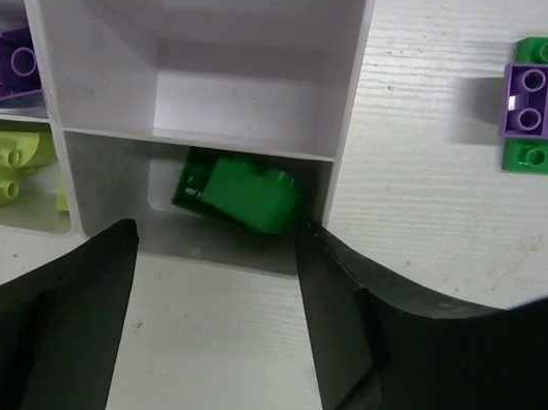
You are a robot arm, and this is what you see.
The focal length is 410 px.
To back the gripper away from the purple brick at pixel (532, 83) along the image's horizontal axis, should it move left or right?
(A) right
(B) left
(B) left
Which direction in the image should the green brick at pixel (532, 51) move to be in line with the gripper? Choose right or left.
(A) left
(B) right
(A) left
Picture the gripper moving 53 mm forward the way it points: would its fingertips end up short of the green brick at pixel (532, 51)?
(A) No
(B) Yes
(B) Yes
